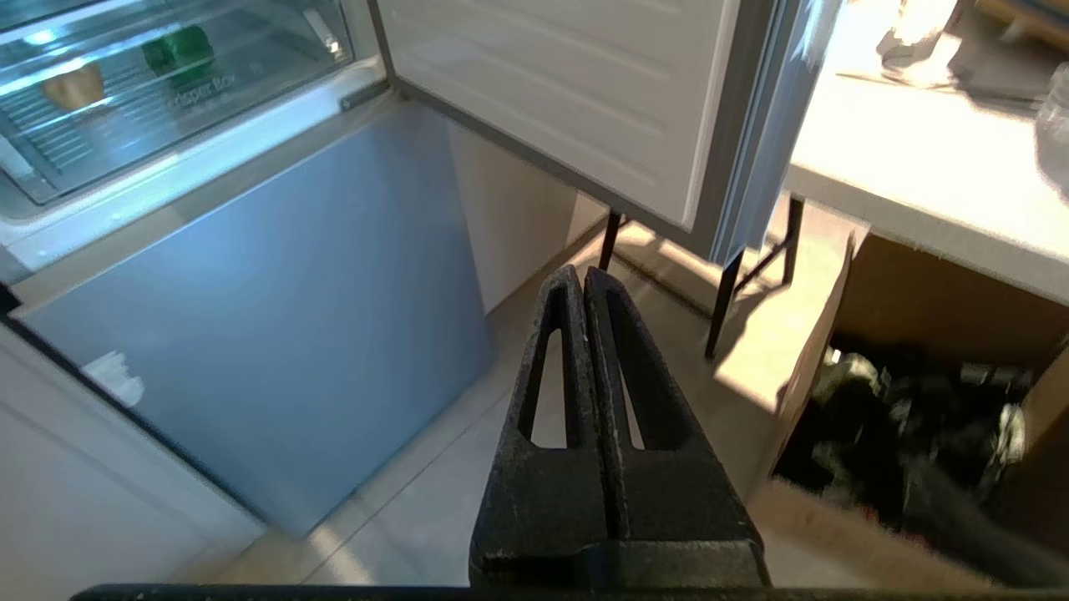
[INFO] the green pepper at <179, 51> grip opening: 7.3cm
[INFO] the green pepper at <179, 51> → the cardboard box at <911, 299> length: 136.0cm
